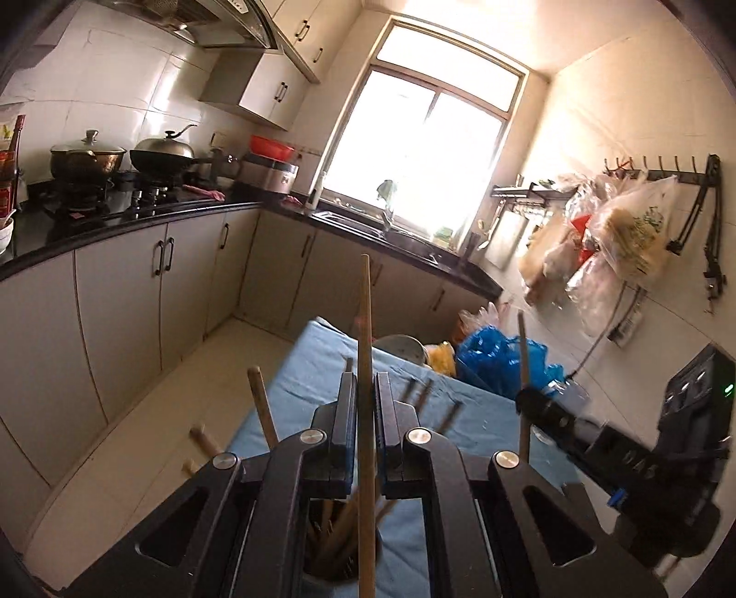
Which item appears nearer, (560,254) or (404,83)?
(560,254)

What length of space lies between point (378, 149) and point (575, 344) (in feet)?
5.910

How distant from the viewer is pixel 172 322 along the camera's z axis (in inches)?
39.86

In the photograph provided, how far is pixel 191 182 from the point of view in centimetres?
118.1

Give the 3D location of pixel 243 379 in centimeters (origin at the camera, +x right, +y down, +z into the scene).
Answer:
(-61.2, 35.5, 129.2)

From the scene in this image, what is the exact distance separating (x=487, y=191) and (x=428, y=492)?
6.910 feet

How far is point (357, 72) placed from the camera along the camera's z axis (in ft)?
5.055

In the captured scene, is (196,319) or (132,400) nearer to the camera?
(132,400)

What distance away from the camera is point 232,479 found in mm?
59

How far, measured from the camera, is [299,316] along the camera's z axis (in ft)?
5.535

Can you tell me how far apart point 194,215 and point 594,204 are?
137.0cm

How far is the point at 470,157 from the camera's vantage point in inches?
70.33

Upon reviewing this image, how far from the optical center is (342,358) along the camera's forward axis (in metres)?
0.555

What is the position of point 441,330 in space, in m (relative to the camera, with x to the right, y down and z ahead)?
(0.443, 0.132, 1.601)

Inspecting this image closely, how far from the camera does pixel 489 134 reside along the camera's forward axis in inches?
67.04

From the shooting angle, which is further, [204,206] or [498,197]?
[498,197]

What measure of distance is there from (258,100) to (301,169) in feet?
2.287
